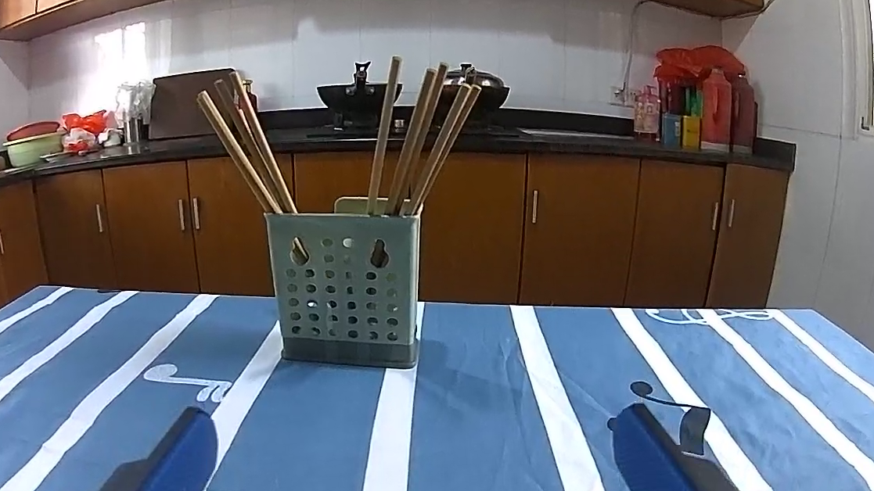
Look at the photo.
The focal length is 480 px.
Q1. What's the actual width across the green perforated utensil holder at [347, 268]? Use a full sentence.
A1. Width-wise, the green perforated utensil holder at [347, 268] comes in at 0.128m.

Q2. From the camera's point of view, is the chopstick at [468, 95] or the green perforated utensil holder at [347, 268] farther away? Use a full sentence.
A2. When the green perforated utensil holder at [347, 268] and the chopstick at [468, 95] are compared by camera distance, the farther is the green perforated utensil holder.

